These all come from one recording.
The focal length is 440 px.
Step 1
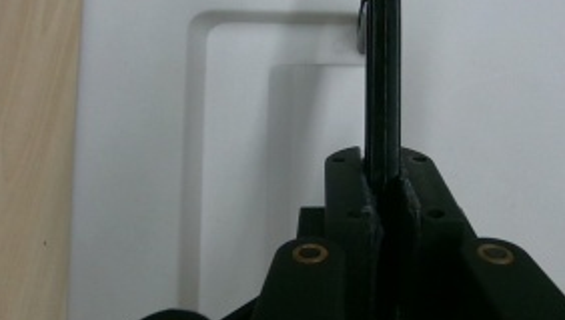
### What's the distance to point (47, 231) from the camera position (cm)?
29.3

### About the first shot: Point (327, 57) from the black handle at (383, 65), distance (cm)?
4.8

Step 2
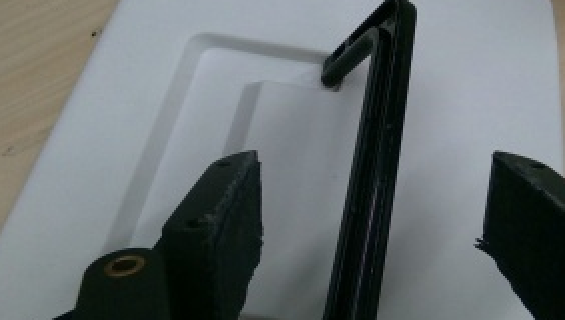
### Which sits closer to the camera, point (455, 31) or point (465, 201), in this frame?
point (465, 201)

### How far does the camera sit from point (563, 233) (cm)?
6.9

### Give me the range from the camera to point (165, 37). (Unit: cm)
17.1

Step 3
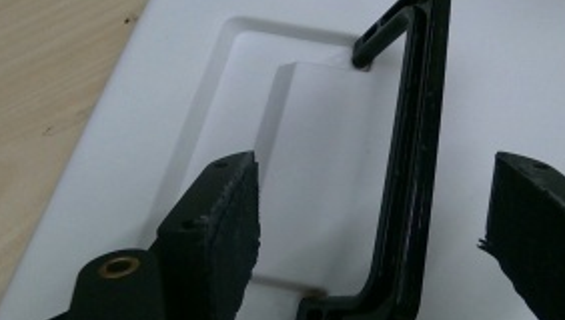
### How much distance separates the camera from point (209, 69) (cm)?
16.8

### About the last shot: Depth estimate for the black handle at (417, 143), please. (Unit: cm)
10.0

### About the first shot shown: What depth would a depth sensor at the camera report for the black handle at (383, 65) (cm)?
9.2

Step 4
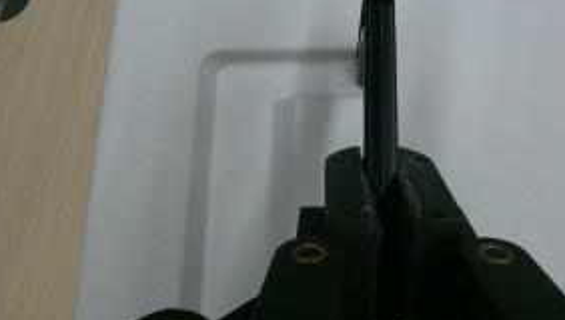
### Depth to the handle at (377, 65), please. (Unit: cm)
8.8

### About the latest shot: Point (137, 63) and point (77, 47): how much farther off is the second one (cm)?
21.8

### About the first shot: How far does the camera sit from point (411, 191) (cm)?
8.4

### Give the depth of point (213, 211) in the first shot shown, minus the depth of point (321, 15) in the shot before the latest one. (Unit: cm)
-3.9

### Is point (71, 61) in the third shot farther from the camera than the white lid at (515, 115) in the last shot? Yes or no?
Yes

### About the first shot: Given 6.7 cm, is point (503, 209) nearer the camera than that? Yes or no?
No

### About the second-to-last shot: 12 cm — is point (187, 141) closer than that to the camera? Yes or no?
No

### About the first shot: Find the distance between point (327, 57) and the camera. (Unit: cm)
13.8

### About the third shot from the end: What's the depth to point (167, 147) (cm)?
15.8

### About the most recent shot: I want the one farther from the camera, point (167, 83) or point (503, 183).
point (167, 83)

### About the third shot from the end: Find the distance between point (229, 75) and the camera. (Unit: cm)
16.8

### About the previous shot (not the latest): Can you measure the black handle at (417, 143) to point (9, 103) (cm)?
17.7

